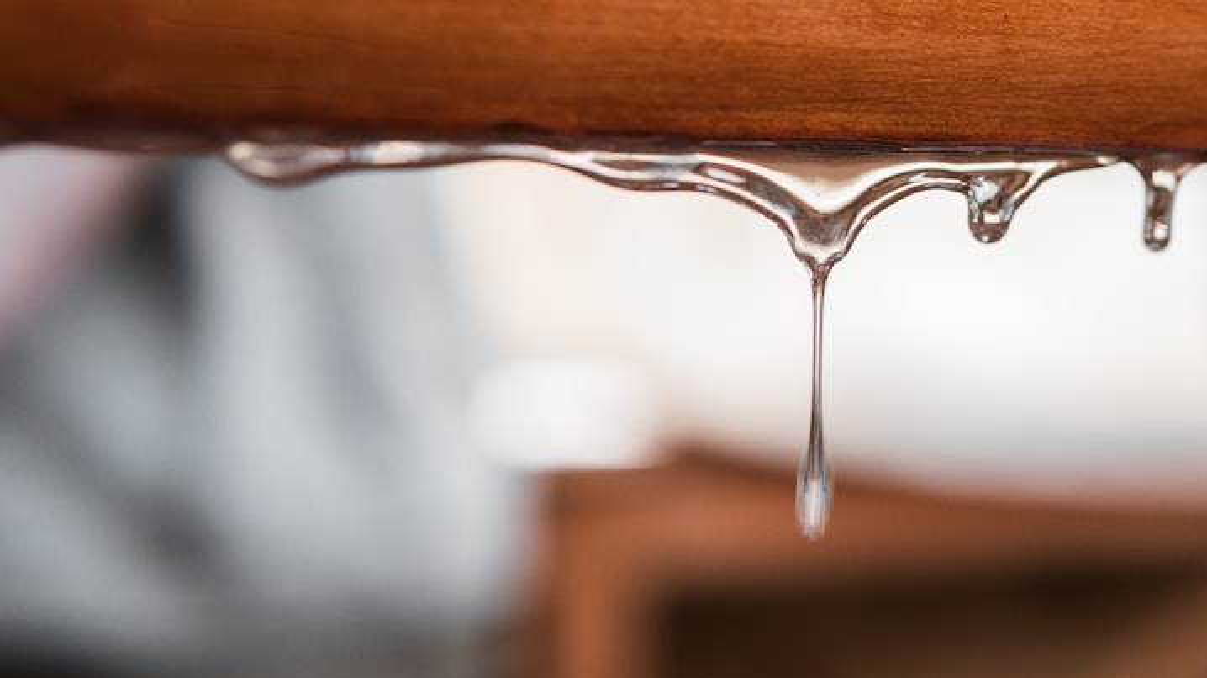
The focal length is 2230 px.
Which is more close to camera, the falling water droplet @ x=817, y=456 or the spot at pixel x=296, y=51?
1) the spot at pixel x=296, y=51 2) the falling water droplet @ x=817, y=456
1
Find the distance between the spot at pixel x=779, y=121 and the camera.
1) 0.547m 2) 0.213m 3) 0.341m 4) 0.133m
2
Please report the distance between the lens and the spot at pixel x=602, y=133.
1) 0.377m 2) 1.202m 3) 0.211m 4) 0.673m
3
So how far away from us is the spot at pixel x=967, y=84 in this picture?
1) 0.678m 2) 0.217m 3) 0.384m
2
